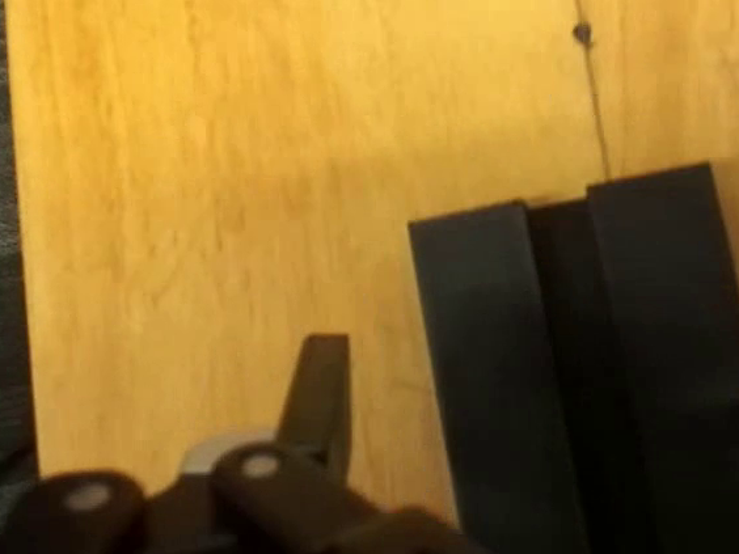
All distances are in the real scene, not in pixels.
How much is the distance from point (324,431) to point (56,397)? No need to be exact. 13 cm.
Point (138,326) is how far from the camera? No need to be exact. 23 cm.
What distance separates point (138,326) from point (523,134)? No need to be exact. 10 cm.
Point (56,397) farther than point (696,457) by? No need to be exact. 5 cm.
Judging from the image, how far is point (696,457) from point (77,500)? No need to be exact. 12 cm.
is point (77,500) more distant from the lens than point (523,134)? No.
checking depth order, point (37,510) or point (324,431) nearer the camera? Point (37,510).
